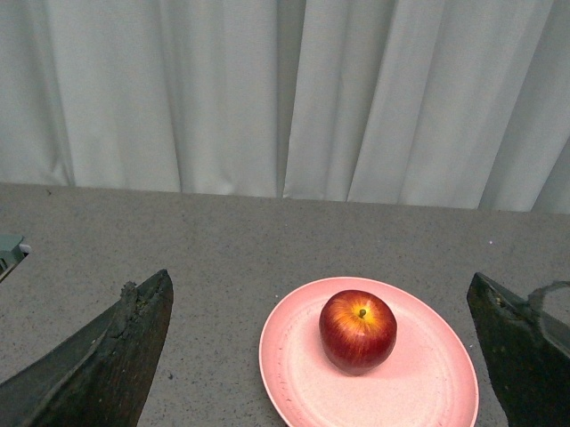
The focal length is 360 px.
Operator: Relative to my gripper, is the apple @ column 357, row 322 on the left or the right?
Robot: right
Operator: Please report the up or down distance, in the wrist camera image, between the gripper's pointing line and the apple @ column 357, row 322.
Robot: down by 201 millimeters
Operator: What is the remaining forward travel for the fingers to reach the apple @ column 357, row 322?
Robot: roughly 178 millimeters
